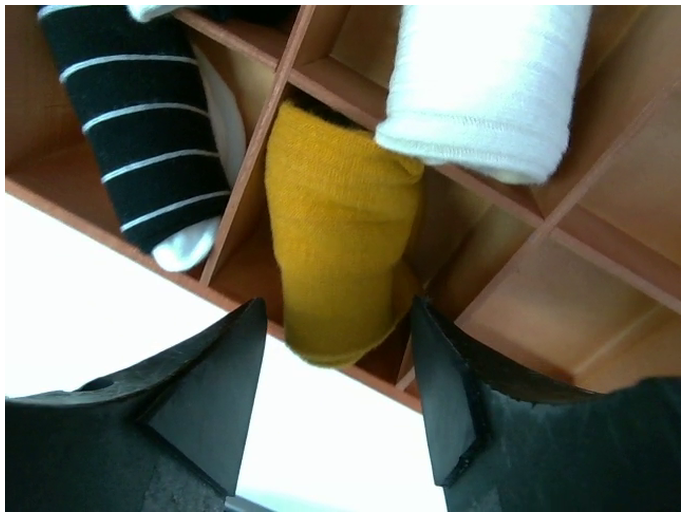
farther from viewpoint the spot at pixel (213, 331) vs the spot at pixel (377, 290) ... the spot at pixel (377, 290)
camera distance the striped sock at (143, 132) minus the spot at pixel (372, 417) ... -11.2 cm
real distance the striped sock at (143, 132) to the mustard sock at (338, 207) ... 7.3 cm
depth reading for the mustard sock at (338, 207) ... 12.2 cm
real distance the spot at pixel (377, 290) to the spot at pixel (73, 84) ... 12.1 cm
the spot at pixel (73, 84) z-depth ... 13.4 cm
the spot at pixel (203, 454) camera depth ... 8.8 cm
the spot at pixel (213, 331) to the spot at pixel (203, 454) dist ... 3.1 cm
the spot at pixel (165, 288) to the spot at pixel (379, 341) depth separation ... 7.6 cm
